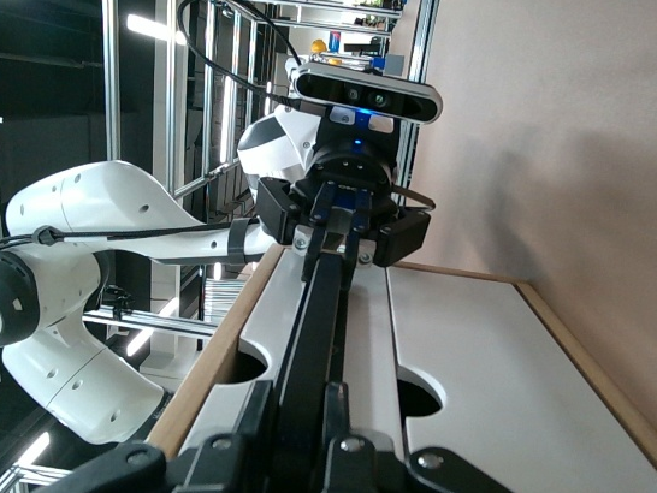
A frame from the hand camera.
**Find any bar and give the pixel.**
(317, 333)

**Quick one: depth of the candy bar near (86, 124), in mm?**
candy bar not found

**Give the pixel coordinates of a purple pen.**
purple pen not found

